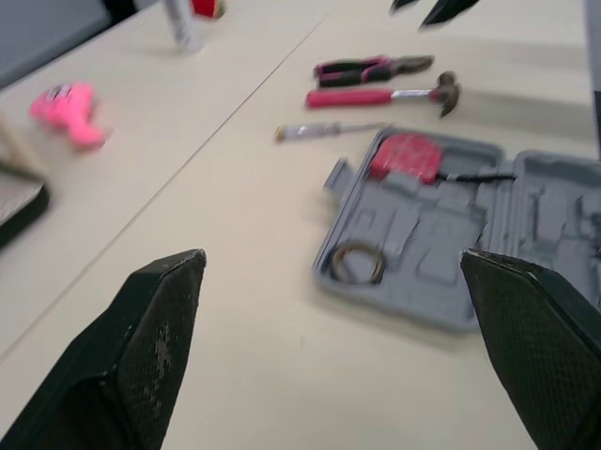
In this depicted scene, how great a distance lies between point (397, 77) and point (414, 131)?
156 mm

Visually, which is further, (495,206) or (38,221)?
(38,221)

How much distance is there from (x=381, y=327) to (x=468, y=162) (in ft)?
0.625

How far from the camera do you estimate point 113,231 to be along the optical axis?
34.5cm

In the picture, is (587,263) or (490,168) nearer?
(587,263)

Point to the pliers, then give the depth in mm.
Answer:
[371, 67], 470 mm

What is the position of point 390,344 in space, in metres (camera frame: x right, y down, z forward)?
(0.058, 0.081, 0.247)

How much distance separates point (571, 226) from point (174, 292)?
315mm

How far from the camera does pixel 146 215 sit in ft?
1.166

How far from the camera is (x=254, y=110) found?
17.99 inches

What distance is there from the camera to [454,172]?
342 mm

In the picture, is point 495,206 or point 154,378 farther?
point 495,206

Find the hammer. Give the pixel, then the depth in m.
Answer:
(375,97), 0.434 m

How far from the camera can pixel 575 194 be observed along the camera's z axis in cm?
31.0

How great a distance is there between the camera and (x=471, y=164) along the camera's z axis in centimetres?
34.7

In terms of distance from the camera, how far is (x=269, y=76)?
1.677ft

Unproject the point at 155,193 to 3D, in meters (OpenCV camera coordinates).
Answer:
(-0.152, -0.032, 0.374)

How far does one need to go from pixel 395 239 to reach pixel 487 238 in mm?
67

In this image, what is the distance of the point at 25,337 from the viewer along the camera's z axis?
0.281 meters
